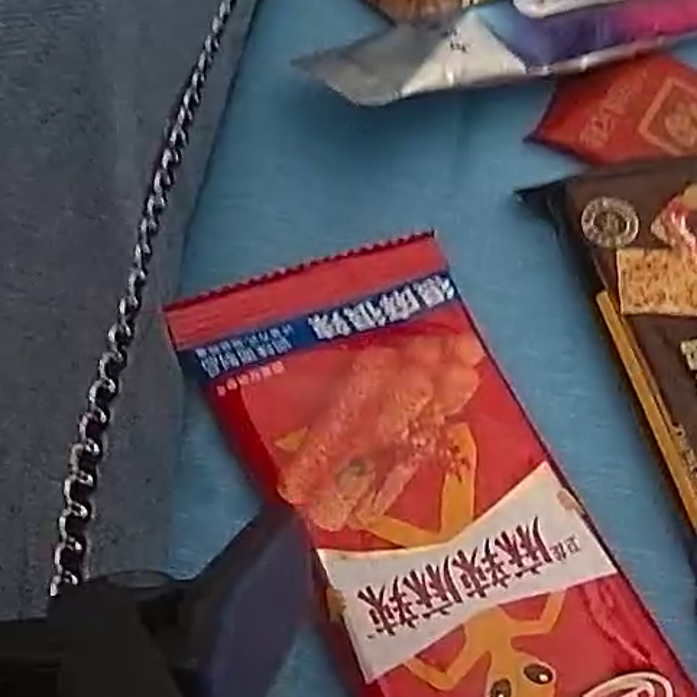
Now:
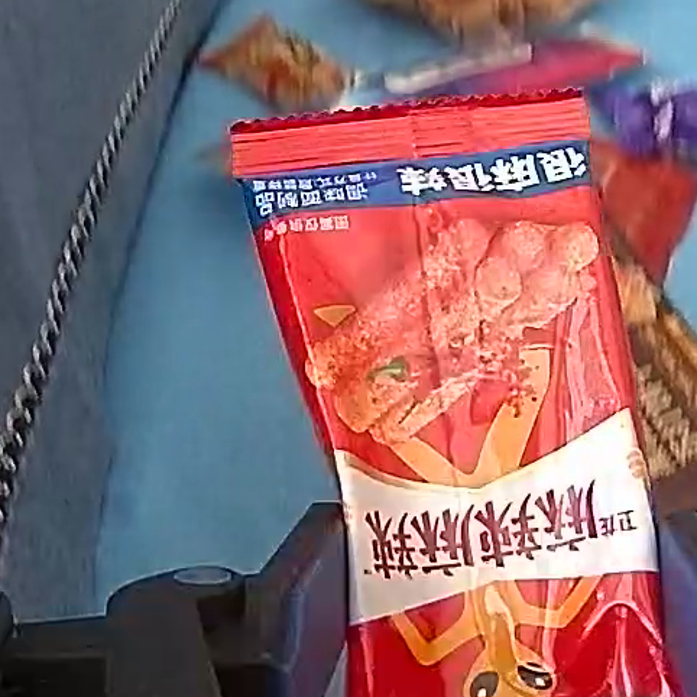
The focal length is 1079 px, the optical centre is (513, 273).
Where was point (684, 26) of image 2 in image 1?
out of view
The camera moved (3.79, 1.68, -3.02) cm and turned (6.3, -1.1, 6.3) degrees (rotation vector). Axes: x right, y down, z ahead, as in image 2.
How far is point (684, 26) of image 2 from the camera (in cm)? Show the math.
Same point in image 1: out of view, so can't triangulate
Depth by eye ≈ 40.4 cm
